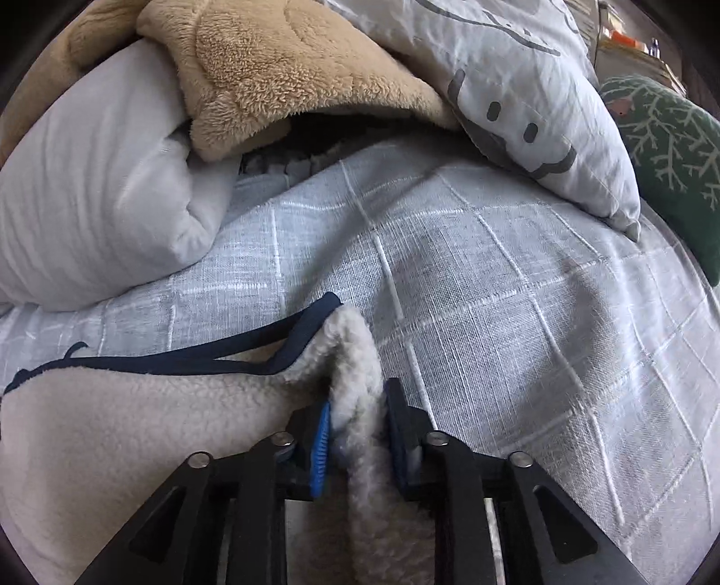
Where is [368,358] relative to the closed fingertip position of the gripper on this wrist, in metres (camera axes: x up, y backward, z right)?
(0.020, 0.024, 0.002)

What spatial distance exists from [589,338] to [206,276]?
0.212m

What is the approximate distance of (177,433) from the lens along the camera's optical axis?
0.323ft

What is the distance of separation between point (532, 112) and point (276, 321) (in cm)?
22.0

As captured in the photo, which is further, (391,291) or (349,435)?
(391,291)

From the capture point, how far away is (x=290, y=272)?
16.7 cm

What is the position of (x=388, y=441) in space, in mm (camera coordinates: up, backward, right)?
(-44, -89, 9)

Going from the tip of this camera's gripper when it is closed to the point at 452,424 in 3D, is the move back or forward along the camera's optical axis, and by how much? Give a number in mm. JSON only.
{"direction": "back", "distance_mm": 25}

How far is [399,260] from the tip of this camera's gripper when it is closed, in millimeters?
72

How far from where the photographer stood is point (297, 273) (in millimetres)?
167

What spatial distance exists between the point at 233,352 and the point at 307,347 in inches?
1.81

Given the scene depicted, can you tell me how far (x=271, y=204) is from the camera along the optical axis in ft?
0.622

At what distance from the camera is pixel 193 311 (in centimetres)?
14.0

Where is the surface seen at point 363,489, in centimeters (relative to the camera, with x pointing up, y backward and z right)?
(-5.6, -7.6, 0.1)

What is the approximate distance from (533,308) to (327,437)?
111mm

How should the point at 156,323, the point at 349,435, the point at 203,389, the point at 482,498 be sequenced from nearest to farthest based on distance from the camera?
the point at 482,498 → the point at 349,435 → the point at 203,389 → the point at 156,323

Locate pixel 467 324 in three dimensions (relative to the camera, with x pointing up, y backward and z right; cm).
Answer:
(-0.4, -12.2, 4.9)

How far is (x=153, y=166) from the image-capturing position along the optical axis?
103 mm

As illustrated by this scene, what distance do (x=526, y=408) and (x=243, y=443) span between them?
120 mm

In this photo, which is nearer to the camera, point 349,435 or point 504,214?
point 349,435

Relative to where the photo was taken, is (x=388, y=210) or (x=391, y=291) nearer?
(x=391, y=291)

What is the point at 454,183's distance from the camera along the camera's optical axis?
18.4 cm

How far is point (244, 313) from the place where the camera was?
14.8 centimetres

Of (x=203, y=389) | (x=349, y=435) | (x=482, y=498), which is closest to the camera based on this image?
(x=482, y=498)

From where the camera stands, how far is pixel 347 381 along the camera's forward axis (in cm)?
10.0

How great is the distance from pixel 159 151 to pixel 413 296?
6.49 inches

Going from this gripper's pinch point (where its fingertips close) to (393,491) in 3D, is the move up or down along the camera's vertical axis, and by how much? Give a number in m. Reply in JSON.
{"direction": "down", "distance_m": 0.019}
